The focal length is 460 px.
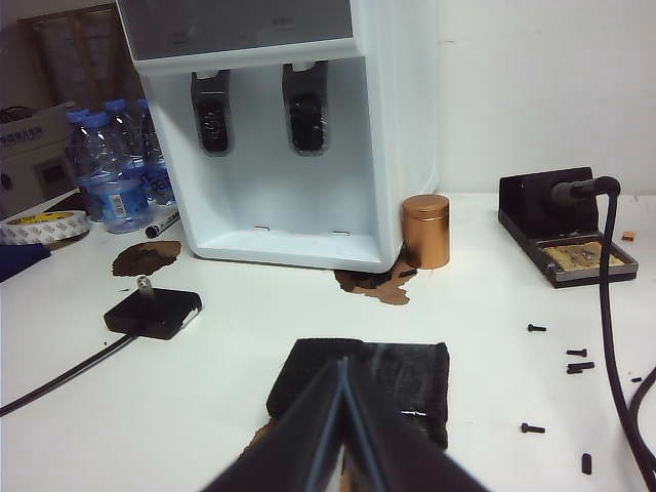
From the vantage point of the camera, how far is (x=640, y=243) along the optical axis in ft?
1.560

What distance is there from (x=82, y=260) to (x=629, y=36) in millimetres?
707

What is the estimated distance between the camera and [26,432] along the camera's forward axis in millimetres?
333

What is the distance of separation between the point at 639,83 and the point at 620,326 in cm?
34.3

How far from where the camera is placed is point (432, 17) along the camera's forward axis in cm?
55.7

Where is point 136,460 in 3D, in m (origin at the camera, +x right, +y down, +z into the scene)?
(-0.127, 0.139, 0.302)

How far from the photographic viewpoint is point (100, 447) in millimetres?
315

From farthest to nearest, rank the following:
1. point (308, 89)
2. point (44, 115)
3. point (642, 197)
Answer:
point (44, 115)
point (642, 197)
point (308, 89)

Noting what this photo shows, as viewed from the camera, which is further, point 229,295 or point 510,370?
point 229,295

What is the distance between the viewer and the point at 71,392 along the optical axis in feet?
1.197

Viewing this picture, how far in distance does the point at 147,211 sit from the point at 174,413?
433mm

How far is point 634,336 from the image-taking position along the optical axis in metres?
0.351

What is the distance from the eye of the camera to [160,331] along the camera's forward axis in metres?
0.411

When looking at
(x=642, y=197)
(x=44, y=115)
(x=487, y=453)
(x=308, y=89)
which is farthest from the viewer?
(x=44, y=115)

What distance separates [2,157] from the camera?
1.469m

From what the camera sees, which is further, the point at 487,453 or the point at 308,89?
the point at 308,89

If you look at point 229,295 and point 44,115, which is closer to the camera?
point 229,295

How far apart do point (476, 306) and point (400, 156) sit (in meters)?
0.160

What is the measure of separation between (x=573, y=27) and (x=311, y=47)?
1.174ft

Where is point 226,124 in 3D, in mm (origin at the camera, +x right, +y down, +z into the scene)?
(-107, -119, 461)

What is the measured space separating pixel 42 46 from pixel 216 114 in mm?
1835

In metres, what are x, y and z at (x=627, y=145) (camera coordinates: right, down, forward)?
(0.366, -0.124, 0.583)

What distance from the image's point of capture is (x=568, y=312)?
385mm
